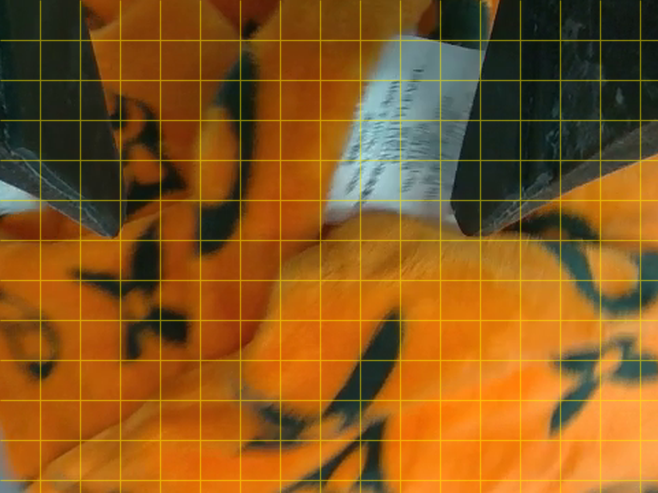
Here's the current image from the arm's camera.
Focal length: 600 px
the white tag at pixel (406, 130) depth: 136 millimeters
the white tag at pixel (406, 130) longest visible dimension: 39 millimeters
